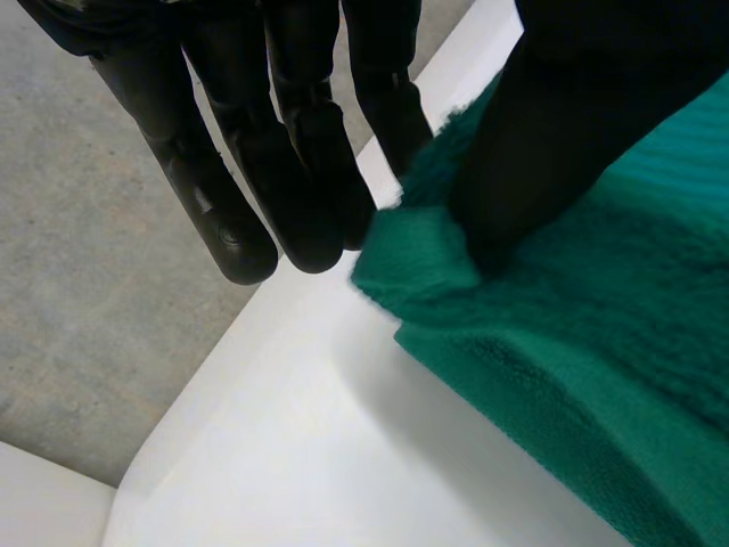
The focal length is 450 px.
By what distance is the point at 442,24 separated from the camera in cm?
55.1

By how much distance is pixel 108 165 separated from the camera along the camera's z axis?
0.451 metres

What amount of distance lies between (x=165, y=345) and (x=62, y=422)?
0.130m

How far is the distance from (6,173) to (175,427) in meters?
0.291

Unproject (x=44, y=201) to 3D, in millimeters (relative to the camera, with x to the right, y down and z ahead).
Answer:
(-316, -75, 436)

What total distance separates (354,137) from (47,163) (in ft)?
1.051

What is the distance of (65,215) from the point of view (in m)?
0.444

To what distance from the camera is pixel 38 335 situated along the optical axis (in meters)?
0.452

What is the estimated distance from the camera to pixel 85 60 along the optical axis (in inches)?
16.95

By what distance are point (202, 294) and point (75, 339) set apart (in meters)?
0.134

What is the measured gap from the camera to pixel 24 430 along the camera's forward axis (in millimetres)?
462

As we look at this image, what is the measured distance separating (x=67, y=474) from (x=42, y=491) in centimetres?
4.0

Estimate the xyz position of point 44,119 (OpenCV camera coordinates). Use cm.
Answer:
(-30.8, -15.2, 42.6)

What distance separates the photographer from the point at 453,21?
0.555 m

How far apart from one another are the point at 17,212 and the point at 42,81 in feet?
0.418

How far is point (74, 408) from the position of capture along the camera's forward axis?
1.558ft

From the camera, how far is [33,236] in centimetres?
43.8

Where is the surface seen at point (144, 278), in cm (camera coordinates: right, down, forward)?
(-23.8, 0.1, 47.9)
